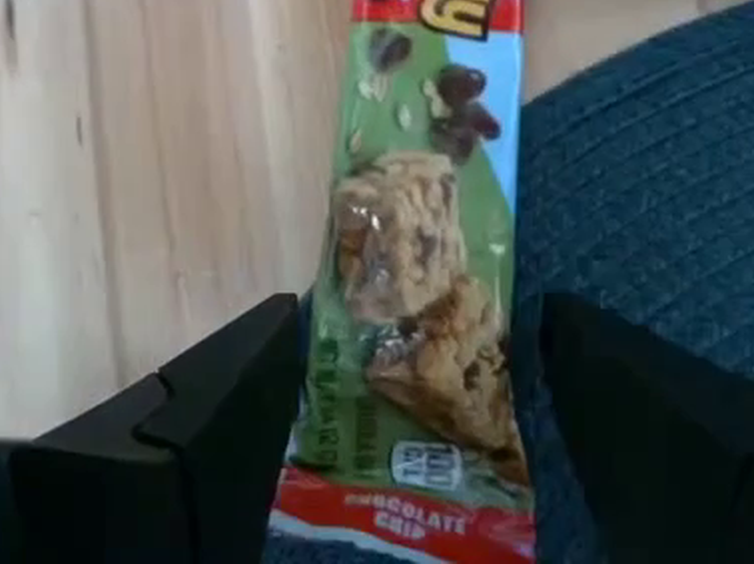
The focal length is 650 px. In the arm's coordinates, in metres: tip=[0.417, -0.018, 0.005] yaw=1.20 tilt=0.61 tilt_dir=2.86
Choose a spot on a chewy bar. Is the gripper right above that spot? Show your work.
Chewy bar: at (407, 475)
Where the gripper would land: (425, 324)
Error right in the picture ≈ -0.004 m
Error up in the picture ≈ -0.024 m
Picture right, in the arm's axes = (cos(yaw), sin(yaw)) = (cos(1.20), sin(1.20)) = (0.362, 0.932)
Picture up, in the arm's axes = (-sin(yaw), cos(yaw)) = (-0.932, 0.362)
Move = error right × picture right + error up × picture up = -0.004 × (0.362, 0.932) + (-0.024) × (-0.932, 0.362) = (0.021, -0.012) m
Goal = tip + move = (0.417, -0.018) + (0.021, -0.012) = (0.438, -0.030) m
Distance to move = √(0.021² + (-0.012)²) = 0.024 m
Lined up (within 0.02 m)? 0.024 ≥ 0.02, so no
